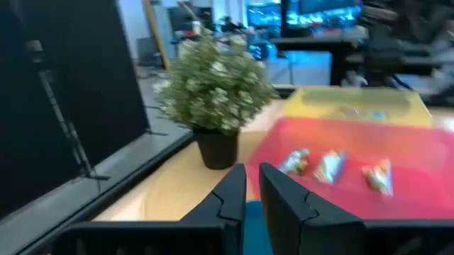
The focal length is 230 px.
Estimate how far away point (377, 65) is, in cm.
60.3
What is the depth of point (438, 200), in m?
0.303
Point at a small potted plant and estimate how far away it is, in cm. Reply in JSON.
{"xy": [212, 92], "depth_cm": 32.4}
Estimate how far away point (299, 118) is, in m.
0.427
